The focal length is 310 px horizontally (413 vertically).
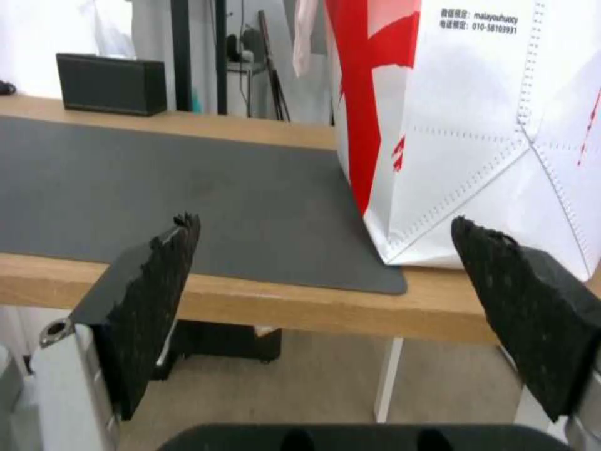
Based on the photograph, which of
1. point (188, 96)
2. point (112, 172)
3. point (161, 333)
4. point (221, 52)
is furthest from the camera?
point (221, 52)

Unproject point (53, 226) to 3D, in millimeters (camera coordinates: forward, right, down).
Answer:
(316, -260, -1)

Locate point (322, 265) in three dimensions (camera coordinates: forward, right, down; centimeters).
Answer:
(29.3, 1.9, 2.7)

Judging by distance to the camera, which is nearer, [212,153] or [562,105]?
[562,105]

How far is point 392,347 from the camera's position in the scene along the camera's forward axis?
101.8cm

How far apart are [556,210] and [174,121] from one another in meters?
0.72

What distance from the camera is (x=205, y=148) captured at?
0.57 meters

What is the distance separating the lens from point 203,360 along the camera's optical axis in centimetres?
124.8

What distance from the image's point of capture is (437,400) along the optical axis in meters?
1.19

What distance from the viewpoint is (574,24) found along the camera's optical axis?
0.23m

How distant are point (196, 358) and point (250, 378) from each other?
0.24 m

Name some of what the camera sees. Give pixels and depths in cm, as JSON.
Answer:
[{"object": "black tissue box", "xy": [103, 75], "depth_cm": 70.9}, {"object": "bag", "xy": [476, 124], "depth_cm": 24.7}]

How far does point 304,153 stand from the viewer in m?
0.59

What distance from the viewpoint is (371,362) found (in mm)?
1335

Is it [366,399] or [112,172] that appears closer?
[112,172]

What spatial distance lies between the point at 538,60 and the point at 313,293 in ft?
0.73

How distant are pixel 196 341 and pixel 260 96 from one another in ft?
5.21

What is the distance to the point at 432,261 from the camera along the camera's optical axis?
28.0cm
